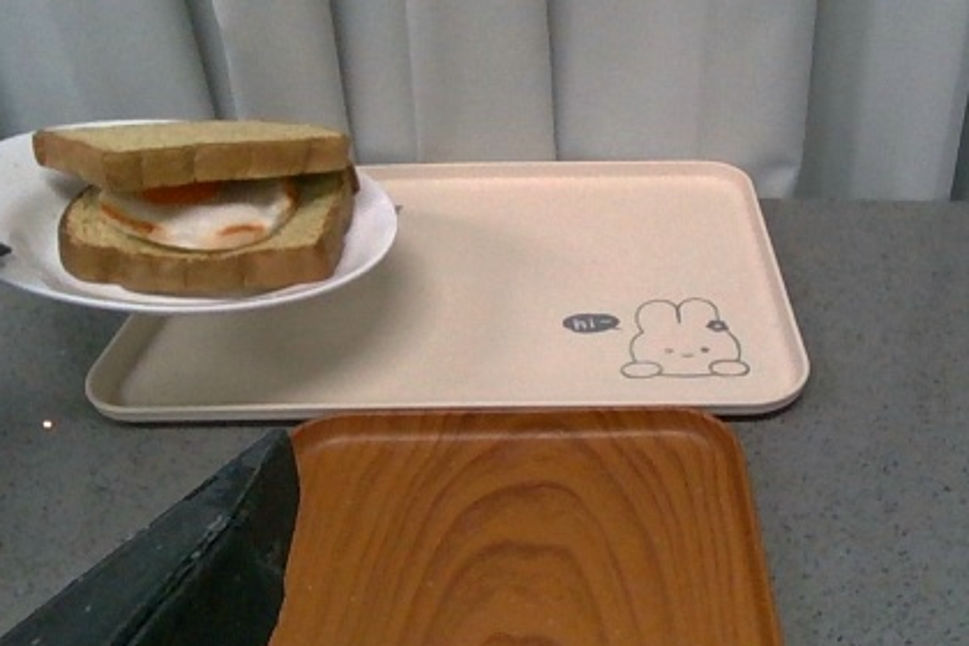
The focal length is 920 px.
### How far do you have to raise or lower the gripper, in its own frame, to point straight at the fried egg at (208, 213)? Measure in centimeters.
down by 13.8 cm

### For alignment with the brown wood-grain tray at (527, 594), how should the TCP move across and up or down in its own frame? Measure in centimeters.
left by 3.1 cm, then down by 23.6 cm

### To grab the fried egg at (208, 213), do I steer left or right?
left

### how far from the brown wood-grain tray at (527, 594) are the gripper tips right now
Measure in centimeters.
about 29.4 cm

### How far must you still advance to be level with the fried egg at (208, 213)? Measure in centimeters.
about 31.4 cm

